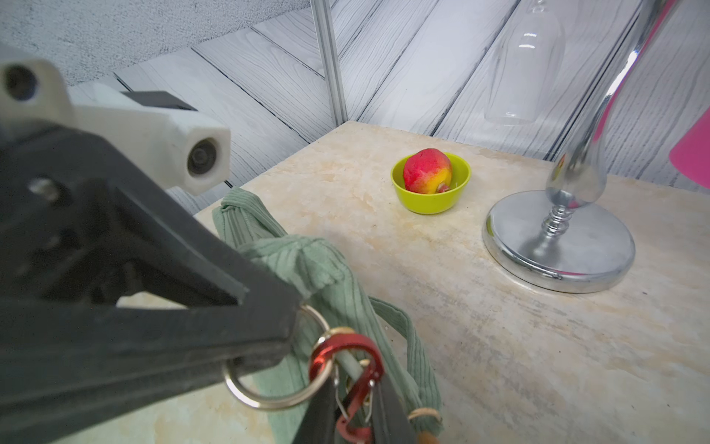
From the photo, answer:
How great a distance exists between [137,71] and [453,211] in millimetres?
520

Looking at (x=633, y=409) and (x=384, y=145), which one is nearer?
(x=633, y=409)

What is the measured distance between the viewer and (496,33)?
380 millimetres

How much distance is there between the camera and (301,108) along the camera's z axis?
58.8 centimetres

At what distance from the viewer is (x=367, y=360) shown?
0.292ft

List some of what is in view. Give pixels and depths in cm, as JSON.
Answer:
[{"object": "beige marbled worktop", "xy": [500, 346], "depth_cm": 23.2}]

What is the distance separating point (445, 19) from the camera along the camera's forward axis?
0.416 metres

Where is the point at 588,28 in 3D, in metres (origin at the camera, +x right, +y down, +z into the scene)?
(0.308, -0.249, 0.322)

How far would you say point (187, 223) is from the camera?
66 millimetres

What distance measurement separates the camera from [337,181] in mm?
461

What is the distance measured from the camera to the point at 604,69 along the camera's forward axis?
332 mm

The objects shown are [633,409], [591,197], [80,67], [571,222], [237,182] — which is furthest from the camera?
[237,182]

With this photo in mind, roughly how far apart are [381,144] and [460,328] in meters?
0.388

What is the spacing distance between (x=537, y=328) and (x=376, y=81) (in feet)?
1.728

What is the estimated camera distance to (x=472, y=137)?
48.3 cm

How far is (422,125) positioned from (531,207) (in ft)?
1.000

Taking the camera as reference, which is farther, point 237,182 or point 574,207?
point 237,182

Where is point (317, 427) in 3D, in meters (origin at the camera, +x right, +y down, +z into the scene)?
(-0.009, 0.047, 0.065)
